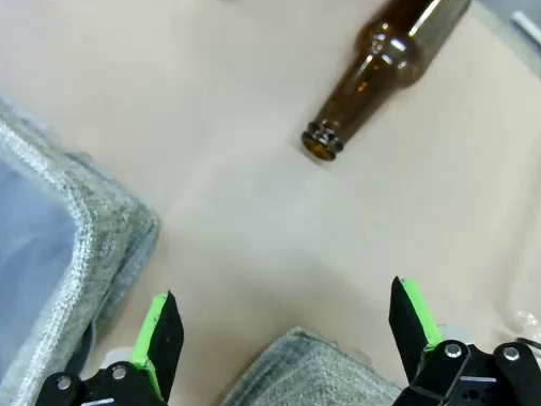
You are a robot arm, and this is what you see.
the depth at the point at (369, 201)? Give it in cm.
~26.4 cm.
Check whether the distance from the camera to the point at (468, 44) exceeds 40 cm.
No.
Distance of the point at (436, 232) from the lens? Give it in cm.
~26.9 cm.
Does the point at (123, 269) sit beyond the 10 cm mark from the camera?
Yes.
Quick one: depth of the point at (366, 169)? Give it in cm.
~26.6 cm.
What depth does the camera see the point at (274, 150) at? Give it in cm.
~26.0 cm.
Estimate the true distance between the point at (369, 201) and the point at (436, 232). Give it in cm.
~5.8 cm.
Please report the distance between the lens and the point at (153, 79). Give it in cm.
~25.5 cm.
